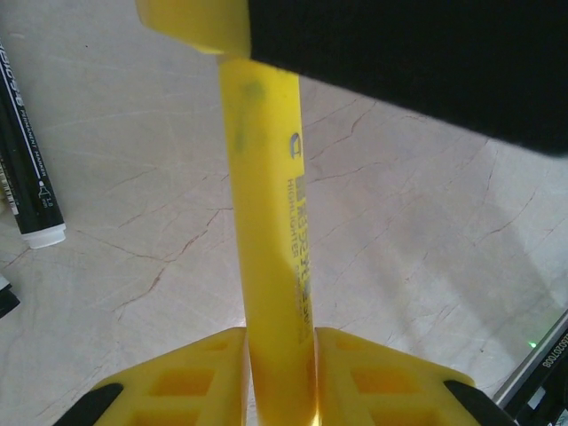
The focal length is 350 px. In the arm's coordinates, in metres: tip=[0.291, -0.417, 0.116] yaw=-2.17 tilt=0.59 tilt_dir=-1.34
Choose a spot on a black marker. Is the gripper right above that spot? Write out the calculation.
Black marker: at (24, 177)
Where the gripper would land: (281, 346)
Offset right in the picture ≈ -0.073 m
Offset up in the picture ≈ 0.048 m
Picture right, in the arm's axes = (cos(yaw), sin(yaw)) = (cos(-2.17), sin(-2.17)) = (-0.564, -0.826)
Picture up, in the arm's axes = (-sin(yaw), cos(yaw)) = (0.826, -0.564)
Move = offset right × picture right + offset up × picture up = -0.073 × (-0.564, -0.826) + 0.048 × (0.826, -0.564) = (0.081, 0.033) m
Goal = tip + move = (0.291, -0.417) + (0.081, 0.033) = (0.372, -0.384) m
Distance to move = √(0.081² + 0.033²) = 0.087 m
Lined up (within 0.02 m)? 0.087 ≥ 0.02, so no
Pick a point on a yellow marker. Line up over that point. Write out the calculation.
Yellow marker: at (261, 93)
Where the gripper would land: (281, 346)
Offset right in the picture ≈ -0.014 m
Offset up in the picture ≈ 0.058 m
Picture right, in the arm's axes = (cos(yaw), sin(yaw)) = (cos(-2.17), sin(-2.17)) = (-0.564, -0.826)
Picture up, in the arm's axes = (-sin(yaw), cos(yaw)) = (0.826, -0.564)
Move = offset right × picture right + offset up × picture up = -0.014 × (-0.564, -0.826) + 0.058 × (0.826, -0.564) = (0.056, -0.021) m
Goal = tip + move = (0.291, -0.417) + (0.056, -0.021) = (0.347, -0.438) m
Distance to move = √(0.056² + (-0.021)²) = 0.060 m
Lined up before moving (within 0.02 m)? 0.060 ≥ 0.02, so no
